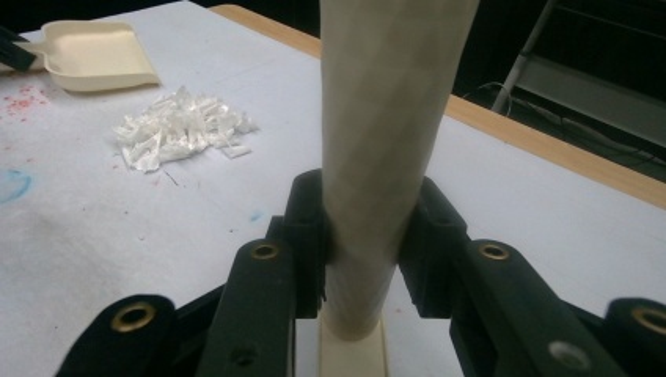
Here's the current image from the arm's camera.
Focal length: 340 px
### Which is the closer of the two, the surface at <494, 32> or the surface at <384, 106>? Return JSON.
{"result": "surface at <384, 106>"}

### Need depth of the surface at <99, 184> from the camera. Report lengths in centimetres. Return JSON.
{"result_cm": 28.3}

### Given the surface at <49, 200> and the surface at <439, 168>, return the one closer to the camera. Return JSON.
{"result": "surface at <49, 200>"}

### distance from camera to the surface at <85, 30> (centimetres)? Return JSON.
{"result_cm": 44.9}

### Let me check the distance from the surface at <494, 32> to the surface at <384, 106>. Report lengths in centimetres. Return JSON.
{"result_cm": 177.3}

